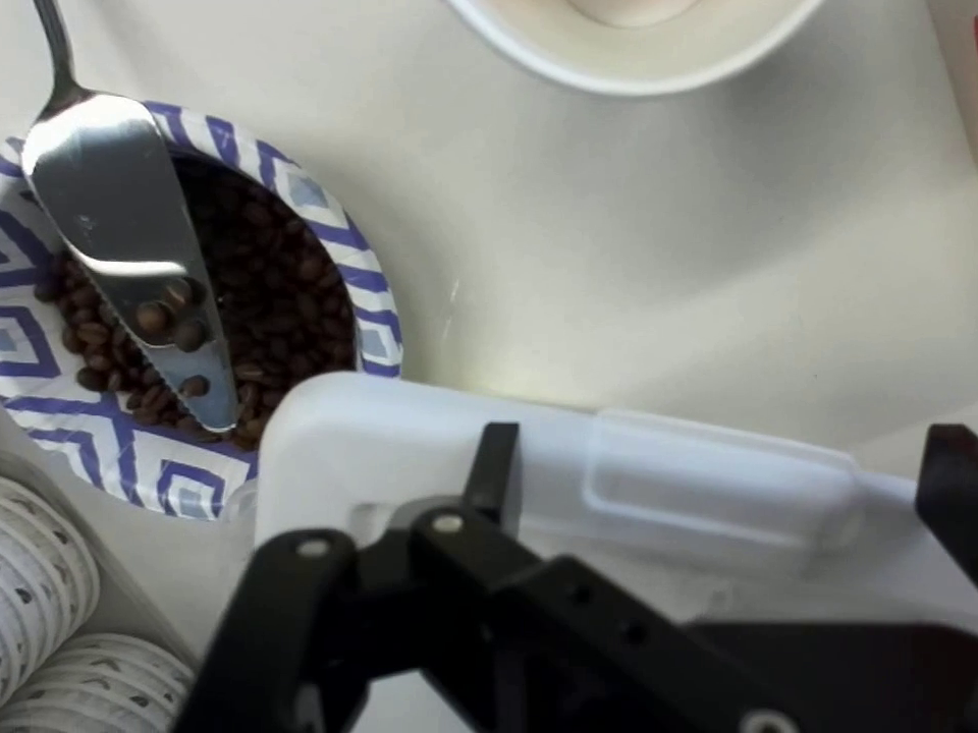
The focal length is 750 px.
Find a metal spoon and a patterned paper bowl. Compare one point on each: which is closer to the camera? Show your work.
Metal spoon: at (95, 159), depth ~ 22.1 cm
Patterned paper bowl: at (171, 474), depth ~ 27.6 cm
Comparison: 22.1 < 27.6
Closer: metal spoon
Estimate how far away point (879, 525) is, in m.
0.167
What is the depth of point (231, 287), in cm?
26.3
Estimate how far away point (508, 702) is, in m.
0.098
